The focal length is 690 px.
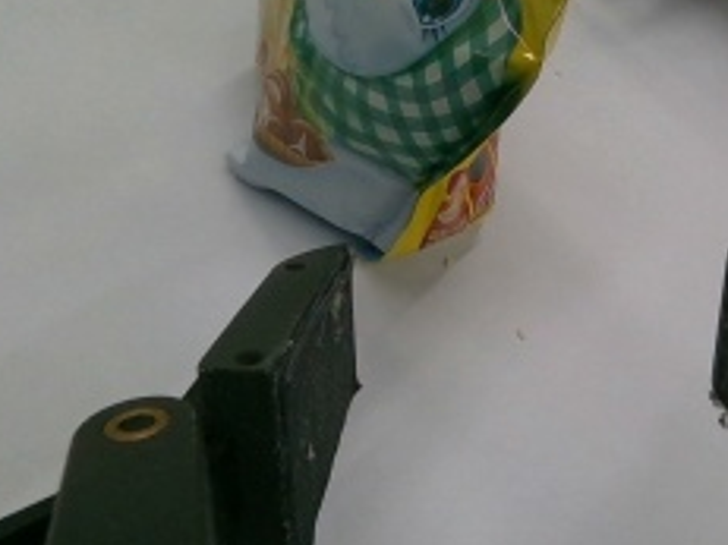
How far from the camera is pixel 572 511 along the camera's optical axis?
0.17m

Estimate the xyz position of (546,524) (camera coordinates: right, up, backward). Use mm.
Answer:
(45, -62, -162)

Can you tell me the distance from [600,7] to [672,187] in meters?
0.10

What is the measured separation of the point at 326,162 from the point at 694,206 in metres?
0.15

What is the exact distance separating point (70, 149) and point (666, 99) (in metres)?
0.21

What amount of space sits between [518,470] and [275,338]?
0.11 m

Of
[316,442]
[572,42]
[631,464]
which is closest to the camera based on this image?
[316,442]

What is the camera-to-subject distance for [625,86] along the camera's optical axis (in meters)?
0.26

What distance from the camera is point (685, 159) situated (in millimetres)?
248

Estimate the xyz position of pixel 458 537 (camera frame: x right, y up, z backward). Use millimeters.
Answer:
(22, -62, -156)

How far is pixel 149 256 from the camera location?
18.0 centimetres

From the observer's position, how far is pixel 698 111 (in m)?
0.27

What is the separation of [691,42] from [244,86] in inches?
7.96

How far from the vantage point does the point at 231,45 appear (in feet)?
0.74

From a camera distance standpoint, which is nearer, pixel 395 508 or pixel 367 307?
pixel 395 508

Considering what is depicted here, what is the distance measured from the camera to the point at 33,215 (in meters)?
0.18

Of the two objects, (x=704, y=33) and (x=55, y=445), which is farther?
(x=704, y=33)

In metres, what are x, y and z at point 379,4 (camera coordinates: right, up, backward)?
(0.004, 0.054, -0.141)

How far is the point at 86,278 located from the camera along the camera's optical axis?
17.4 cm

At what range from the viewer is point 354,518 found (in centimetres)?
15.4

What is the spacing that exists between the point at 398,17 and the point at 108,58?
0.11 meters

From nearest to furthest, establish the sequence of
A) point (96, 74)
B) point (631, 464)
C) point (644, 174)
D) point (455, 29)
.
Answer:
point (455, 29)
point (631, 464)
point (96, 74)
point (644, 174)

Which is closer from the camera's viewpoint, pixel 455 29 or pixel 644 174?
pixel 455 29
